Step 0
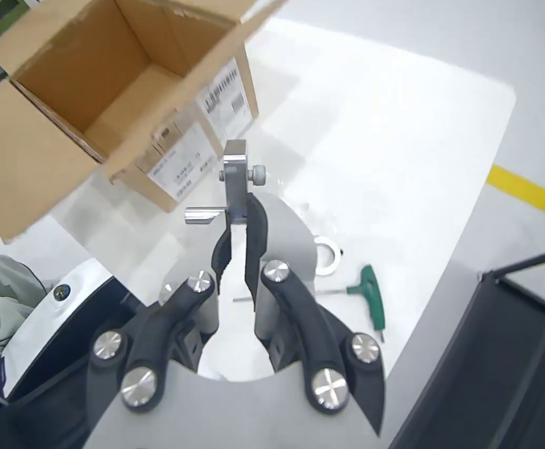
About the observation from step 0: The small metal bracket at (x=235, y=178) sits 119mm from the camera.
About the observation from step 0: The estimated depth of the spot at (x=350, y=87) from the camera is 427mm.
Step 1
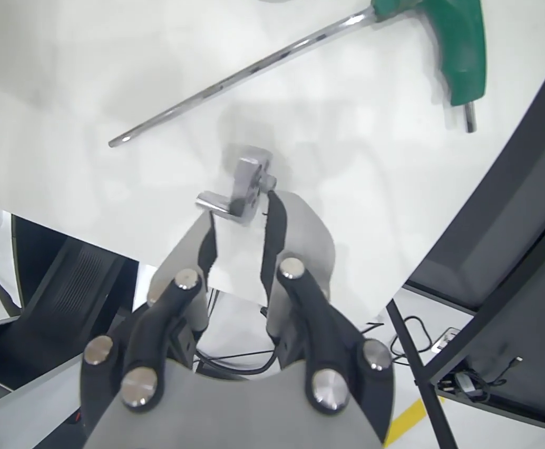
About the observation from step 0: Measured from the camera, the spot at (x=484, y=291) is 823mm away.
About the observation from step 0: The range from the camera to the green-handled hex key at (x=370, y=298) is 325mm.
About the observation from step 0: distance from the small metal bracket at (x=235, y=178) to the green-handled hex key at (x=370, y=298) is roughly 273mm
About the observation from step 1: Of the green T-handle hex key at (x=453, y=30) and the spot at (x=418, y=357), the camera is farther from the spot at (x=418, y=357).
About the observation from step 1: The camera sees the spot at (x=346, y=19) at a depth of 107mm.
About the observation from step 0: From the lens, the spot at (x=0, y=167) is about 247mm away.
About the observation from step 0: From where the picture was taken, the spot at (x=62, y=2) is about 361mm away.
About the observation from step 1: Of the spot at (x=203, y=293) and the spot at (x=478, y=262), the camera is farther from the spot at (x=478, y=262).
